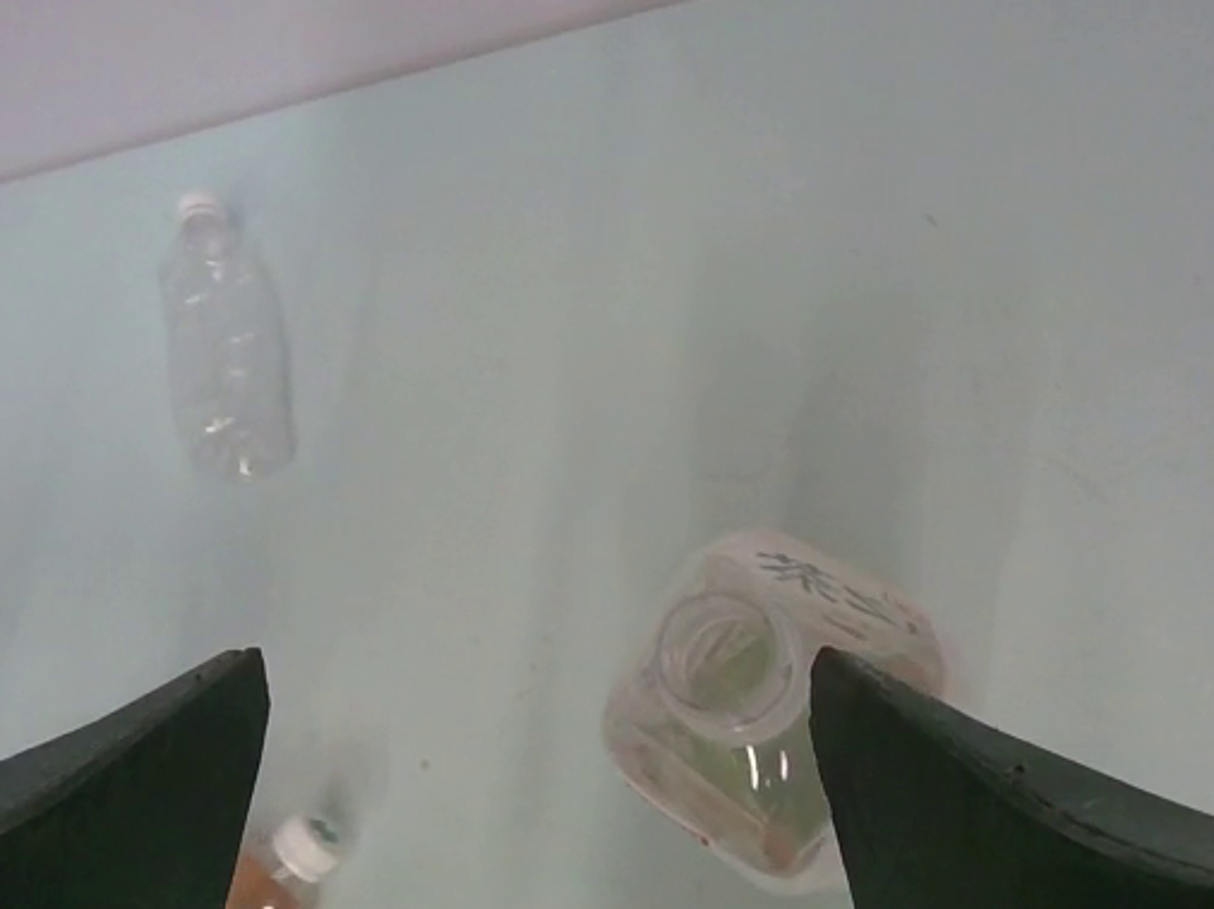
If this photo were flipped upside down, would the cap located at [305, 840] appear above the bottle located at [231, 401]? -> yes
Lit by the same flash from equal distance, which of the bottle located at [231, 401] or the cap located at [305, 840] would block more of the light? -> the bottle
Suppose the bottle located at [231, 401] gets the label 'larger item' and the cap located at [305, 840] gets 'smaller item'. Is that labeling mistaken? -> no
